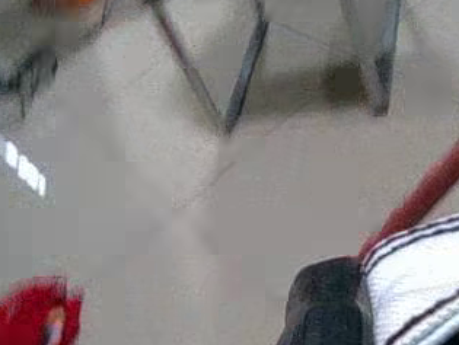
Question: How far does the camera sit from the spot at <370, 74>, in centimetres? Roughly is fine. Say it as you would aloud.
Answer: one hundred thirteen centimetres

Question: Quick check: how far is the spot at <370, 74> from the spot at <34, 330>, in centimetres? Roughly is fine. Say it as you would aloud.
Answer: eighty centimetres

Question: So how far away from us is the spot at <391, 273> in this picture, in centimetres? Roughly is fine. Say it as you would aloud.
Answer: eight centimetres

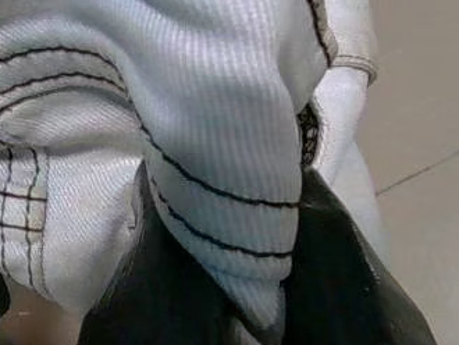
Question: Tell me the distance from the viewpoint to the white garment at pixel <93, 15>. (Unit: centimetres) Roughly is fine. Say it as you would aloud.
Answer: six centimetres

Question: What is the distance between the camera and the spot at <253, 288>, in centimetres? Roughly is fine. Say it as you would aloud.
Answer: six centimetres

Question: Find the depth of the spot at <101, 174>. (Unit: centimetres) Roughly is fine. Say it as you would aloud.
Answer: ten centimetres

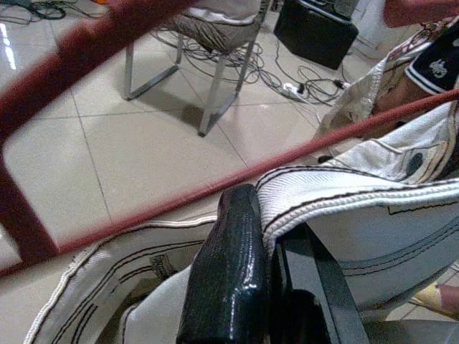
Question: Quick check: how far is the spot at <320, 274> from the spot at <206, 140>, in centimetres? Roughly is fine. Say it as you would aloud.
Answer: one hundred seventeen centimetres

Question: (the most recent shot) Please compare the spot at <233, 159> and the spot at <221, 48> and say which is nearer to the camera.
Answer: the spot at <221, 48>

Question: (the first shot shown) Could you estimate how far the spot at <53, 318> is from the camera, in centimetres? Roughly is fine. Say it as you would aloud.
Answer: one hundred fifteen centimetres

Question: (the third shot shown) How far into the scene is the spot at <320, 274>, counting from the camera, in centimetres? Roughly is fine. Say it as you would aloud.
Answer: six centimetres

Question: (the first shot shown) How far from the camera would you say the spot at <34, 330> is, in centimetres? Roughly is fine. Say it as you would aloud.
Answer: one hundred thirteen centimetres

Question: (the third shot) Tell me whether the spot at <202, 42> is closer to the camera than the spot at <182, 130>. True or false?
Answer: true

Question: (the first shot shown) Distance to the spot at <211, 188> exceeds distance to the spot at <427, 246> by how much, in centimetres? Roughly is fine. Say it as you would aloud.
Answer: one hundred seventeen centimetres

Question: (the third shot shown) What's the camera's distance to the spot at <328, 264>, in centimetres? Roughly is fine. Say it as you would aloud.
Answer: seven centimetres

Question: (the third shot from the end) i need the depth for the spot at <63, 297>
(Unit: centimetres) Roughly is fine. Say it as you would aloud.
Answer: one hundred nineteen centimetres

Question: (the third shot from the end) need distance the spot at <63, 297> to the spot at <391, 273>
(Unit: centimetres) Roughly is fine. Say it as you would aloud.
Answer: one hundred nineteen centimetres

